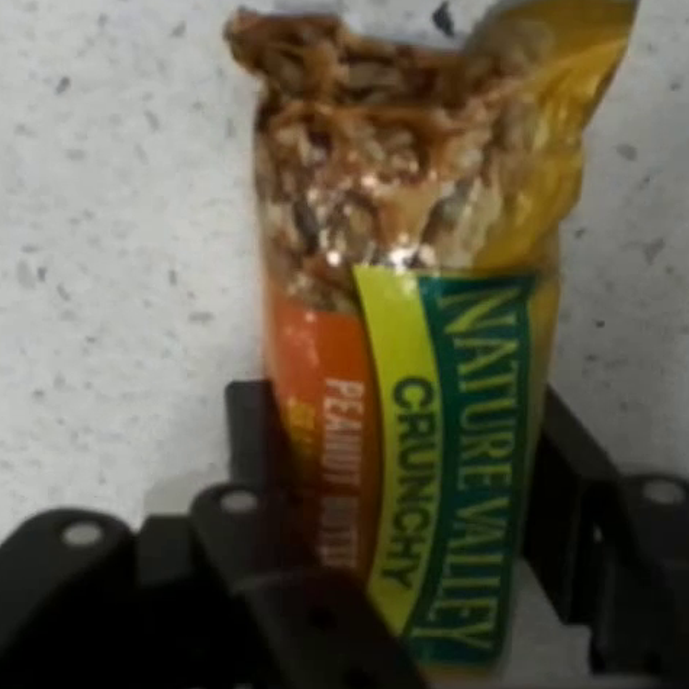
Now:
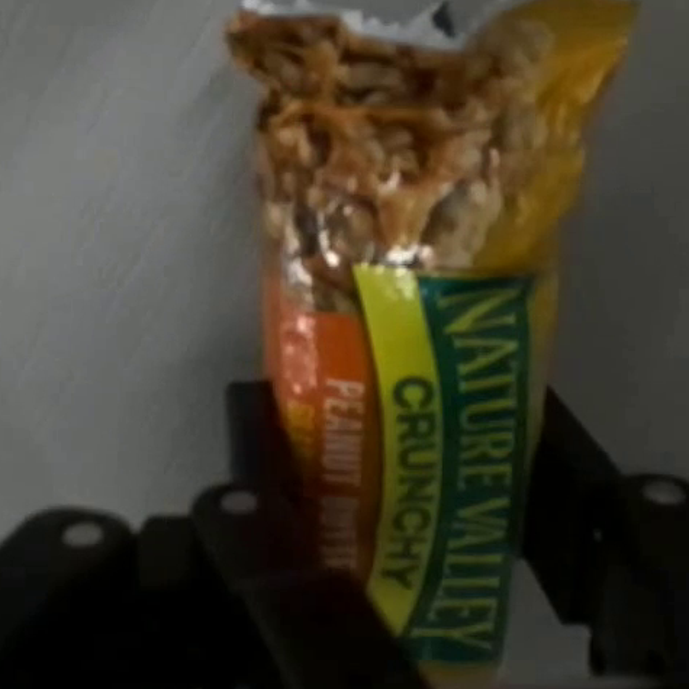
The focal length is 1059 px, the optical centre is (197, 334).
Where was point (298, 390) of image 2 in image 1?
moved
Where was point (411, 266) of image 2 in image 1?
moved
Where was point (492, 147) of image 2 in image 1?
moved
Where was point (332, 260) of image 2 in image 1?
moved
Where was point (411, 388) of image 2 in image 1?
moved
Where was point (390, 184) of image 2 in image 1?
moved
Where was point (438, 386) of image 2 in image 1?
moved
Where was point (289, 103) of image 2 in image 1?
moved
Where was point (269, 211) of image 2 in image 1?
moved
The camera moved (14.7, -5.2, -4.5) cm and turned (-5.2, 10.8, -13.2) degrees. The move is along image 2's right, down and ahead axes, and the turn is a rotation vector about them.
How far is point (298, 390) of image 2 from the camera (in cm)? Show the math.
Match in image 1: it moved, so can't triangulate
Estimated depth ≈ 14.3 cm
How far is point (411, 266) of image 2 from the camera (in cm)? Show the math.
Match in image 1: it moved, so can't triangulate
Estimated depth ≈ 13.1 cm
